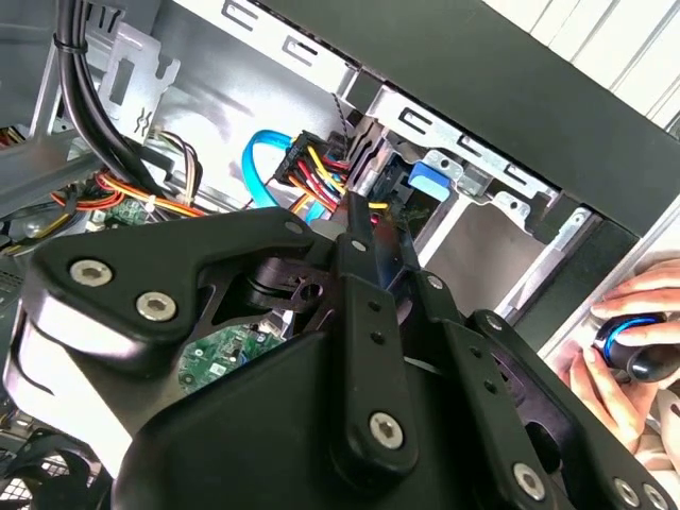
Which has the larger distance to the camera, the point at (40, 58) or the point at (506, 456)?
point at (40, 58)
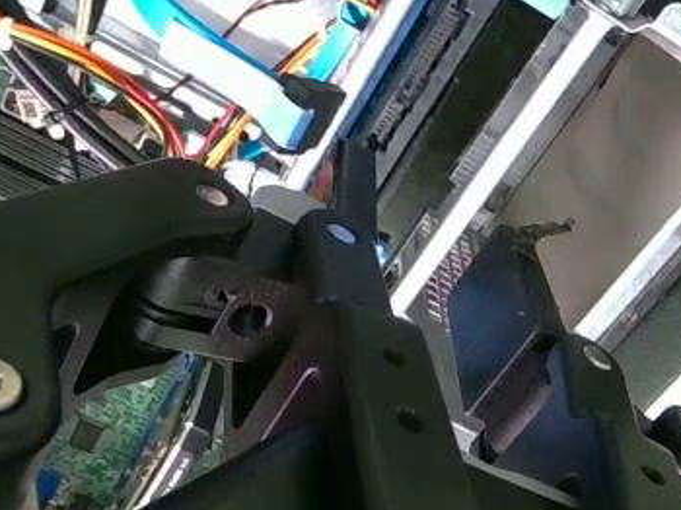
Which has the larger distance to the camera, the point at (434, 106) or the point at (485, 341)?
point at (434, 106)
